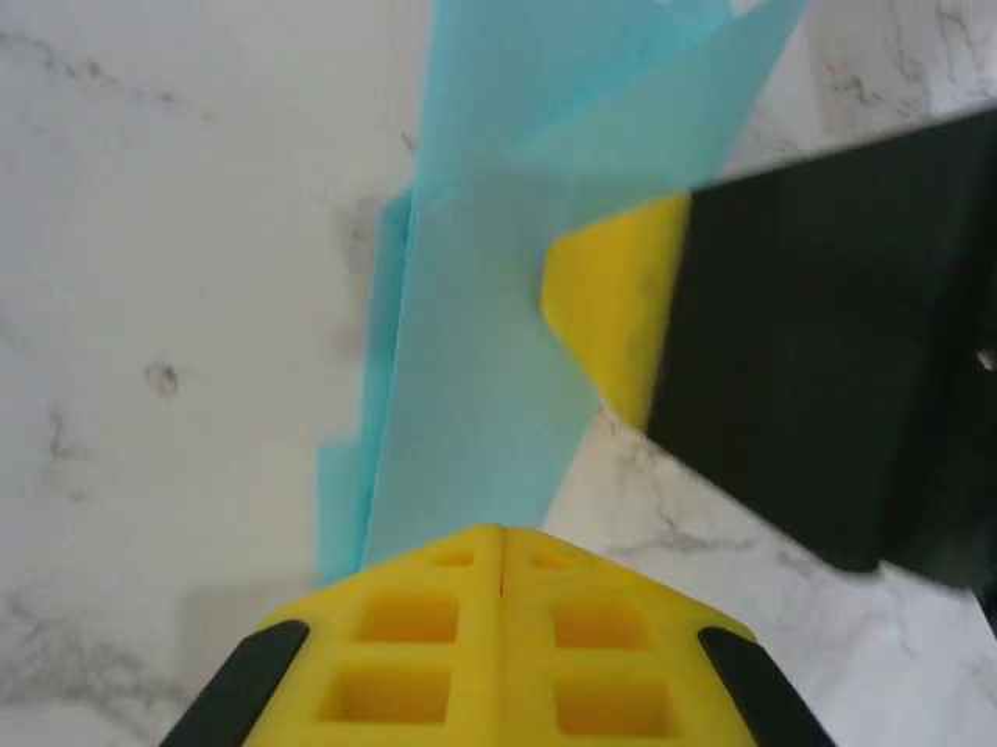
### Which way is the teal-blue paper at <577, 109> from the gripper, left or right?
right

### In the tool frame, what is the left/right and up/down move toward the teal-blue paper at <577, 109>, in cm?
right: 1.4 centimetres / up: 5.9 centimetres

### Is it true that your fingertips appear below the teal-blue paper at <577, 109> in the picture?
yes

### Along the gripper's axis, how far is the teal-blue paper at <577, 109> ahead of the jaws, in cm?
6.2 centimetres

